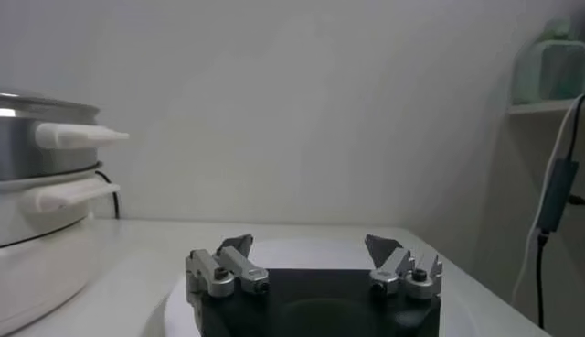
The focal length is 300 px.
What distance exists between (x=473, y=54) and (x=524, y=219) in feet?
1.34

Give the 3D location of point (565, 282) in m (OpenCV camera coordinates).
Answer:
(0.634, 0.265, 0.700)

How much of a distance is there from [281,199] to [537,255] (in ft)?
1.63

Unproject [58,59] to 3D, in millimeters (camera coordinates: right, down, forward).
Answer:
(-477, -220, 597)

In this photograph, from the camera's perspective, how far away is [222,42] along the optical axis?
606mm

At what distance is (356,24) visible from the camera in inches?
24.10

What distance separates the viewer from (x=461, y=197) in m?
0.69

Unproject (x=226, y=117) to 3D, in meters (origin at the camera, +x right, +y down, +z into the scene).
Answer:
(-0.146, -0.109, 0.628)

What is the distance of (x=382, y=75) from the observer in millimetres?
634

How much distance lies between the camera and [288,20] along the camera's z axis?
1.981ft

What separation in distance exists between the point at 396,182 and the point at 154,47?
58.6 cm

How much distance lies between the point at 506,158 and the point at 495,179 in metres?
0.05

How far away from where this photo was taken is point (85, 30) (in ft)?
1.94

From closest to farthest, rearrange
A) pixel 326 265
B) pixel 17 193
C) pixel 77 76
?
pixel 17 193 → pixel 326 265 → pixel 77 76

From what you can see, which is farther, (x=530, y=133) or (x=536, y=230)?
(x=530, y=133)

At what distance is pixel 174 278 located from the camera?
16.10 inches

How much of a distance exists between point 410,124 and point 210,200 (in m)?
0.47

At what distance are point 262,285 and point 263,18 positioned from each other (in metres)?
0.58

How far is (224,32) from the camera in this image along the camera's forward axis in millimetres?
603

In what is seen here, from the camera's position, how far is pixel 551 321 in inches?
28.00

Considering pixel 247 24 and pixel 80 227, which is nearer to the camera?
pixel 80 227

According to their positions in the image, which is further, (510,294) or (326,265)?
(510,294)

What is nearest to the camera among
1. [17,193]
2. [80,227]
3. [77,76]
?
[17,193]
